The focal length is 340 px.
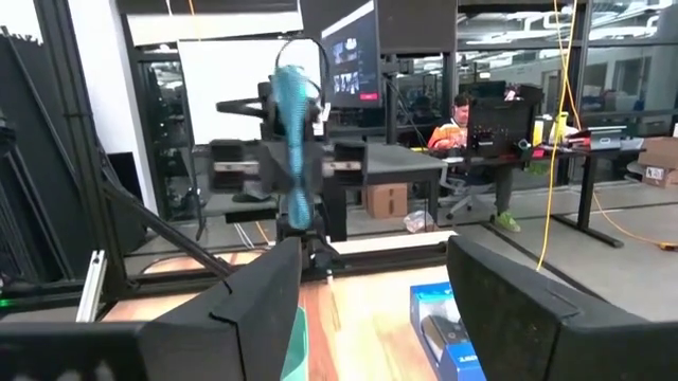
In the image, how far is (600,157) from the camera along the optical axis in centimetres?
246.8

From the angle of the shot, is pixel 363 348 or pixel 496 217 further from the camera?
pixel 496 217

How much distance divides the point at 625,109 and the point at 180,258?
4.884 m

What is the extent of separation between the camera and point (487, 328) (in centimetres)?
8.1

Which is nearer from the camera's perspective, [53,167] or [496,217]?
[53,167]

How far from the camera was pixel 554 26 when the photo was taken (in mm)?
3595

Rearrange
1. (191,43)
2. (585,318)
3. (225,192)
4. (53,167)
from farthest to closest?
(191,43), (53,167), (225,192), (585,318)

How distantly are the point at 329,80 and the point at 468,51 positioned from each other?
9.217 ft

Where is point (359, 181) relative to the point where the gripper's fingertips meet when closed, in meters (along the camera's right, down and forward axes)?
(0.009, -0.029, 0.340)

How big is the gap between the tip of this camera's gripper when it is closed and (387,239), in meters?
0.751

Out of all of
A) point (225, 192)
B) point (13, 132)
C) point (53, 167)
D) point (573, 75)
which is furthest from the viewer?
point (573, 75)

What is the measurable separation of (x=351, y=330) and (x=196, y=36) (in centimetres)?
330.5

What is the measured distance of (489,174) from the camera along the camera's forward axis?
3231 millimetres

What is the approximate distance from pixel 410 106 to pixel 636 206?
93.91 inches

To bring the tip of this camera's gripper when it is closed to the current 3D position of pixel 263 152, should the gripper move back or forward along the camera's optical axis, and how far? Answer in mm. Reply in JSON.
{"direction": "forward", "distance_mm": 283}

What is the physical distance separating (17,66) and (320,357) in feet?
9.901

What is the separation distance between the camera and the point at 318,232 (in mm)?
710

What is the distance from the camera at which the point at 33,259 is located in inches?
90.86

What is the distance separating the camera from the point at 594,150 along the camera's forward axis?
237.1 centimetres

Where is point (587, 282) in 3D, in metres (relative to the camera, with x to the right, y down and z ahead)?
(1.480, 0.567, 2.063)

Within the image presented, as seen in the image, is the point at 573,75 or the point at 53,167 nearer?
the point at 53,167

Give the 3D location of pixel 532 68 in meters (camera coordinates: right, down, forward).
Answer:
(2.019, -1.308, 3.651)

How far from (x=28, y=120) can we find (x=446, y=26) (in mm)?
3623

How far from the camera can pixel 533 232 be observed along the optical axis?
114.01 inches

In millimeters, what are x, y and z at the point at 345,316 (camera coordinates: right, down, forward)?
(1, 213, 568)

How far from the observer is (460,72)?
3617 millimetres

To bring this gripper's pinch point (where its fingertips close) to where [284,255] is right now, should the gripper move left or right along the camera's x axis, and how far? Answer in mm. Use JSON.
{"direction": "left", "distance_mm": 26}
